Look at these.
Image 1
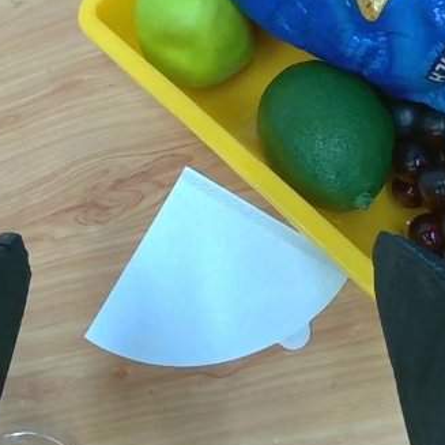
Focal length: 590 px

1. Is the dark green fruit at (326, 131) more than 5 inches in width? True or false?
false
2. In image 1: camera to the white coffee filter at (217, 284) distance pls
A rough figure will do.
about 13 inches
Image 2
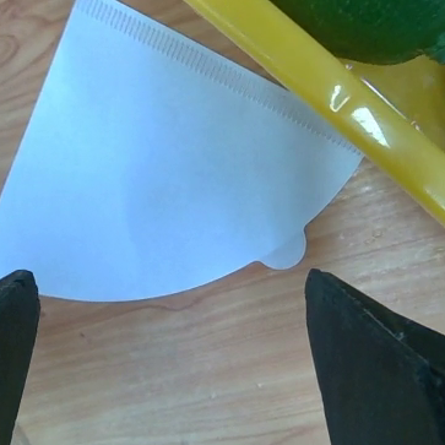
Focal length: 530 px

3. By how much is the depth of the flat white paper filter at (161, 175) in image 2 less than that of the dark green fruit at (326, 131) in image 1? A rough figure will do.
3 inches
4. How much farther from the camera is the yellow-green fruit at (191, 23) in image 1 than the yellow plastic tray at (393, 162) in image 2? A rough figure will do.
7 inches
